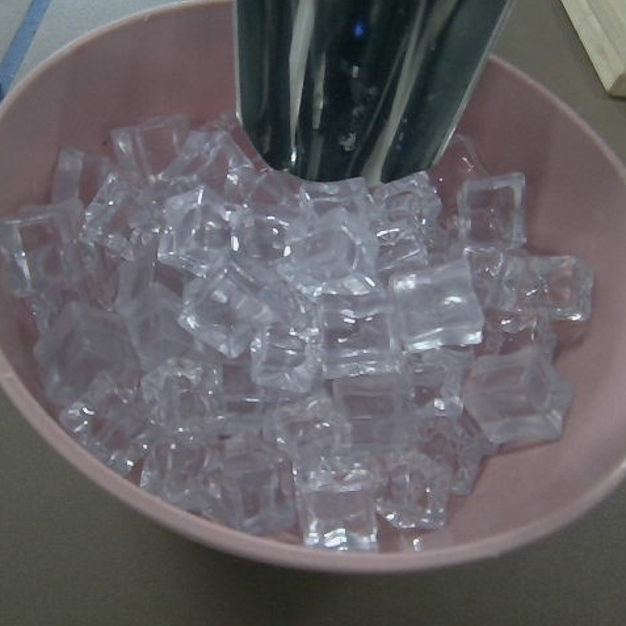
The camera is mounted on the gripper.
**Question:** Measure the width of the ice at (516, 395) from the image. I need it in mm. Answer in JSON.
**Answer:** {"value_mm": 32}

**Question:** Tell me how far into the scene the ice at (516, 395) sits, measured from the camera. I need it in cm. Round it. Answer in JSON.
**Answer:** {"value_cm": 19}

